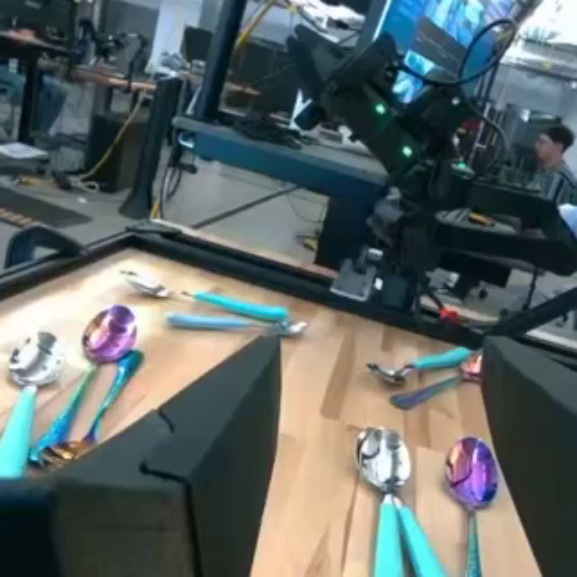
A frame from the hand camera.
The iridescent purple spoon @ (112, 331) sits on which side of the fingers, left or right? I'd say left.
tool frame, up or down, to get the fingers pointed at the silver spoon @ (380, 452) The gripper should go down.
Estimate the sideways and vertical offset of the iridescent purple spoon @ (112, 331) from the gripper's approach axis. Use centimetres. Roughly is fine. Move 20cm left and 18cm down.
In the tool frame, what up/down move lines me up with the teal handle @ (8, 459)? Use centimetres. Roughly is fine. The gripper should go 17cm down.
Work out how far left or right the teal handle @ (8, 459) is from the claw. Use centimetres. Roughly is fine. 20cm left or so.
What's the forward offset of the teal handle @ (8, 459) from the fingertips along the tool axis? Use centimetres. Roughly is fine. 18cm in the pointing direction.
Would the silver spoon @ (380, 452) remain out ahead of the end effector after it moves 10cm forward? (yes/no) yes
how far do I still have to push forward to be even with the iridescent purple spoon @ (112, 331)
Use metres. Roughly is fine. 0.36m more.
